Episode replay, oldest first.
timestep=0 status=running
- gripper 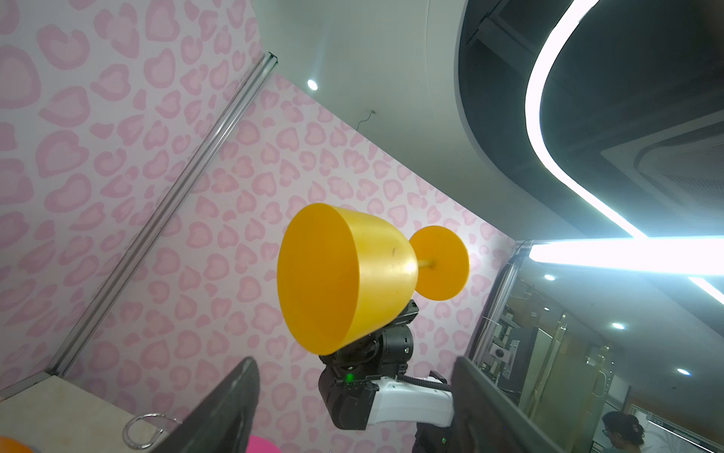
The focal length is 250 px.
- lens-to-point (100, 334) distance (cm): 65.8
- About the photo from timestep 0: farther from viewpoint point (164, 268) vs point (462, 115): point (462, 115)
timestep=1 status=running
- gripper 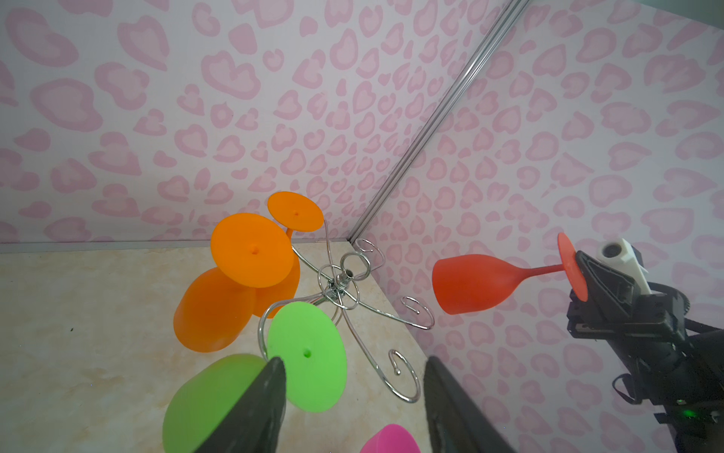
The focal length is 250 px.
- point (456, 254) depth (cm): 80.5
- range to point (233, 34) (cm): 41.9
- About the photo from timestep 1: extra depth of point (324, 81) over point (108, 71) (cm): 19.7
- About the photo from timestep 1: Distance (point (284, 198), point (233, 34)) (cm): 29.3
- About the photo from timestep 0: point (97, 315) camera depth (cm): 63.9
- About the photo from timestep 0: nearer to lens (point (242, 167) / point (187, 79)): point (187, 79)
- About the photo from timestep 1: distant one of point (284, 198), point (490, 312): point (490, 312)
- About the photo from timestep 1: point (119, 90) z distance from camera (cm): 38.5
